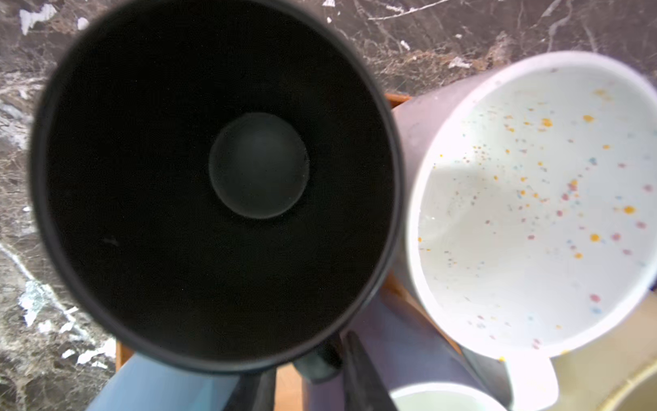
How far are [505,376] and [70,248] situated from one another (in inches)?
5.79

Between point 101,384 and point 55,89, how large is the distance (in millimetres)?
203

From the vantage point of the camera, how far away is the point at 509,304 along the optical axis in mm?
115

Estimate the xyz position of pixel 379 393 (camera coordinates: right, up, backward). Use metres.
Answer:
(0.012, -0.043, -0.070)

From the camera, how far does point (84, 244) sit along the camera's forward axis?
0.063 metres

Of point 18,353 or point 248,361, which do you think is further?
point 18,353

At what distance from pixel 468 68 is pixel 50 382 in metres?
0.330

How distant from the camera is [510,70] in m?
0.075

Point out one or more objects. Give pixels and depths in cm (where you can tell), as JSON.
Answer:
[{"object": "black mug", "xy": [215, 177]}, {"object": "speckled mug", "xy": [547, 202], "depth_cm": 12.5}]

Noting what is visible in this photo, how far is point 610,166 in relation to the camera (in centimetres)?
10.2

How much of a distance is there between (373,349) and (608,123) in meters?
0.111

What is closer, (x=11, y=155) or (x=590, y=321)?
(x=590, y=321)

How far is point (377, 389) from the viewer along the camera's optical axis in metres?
0.071

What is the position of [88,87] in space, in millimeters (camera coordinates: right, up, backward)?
(-60, 28, -62)

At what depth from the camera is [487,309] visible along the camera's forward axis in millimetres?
112

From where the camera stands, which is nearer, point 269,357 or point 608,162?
point 269,357

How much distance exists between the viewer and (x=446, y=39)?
6.60 inches

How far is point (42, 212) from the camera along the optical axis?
2.22 inches
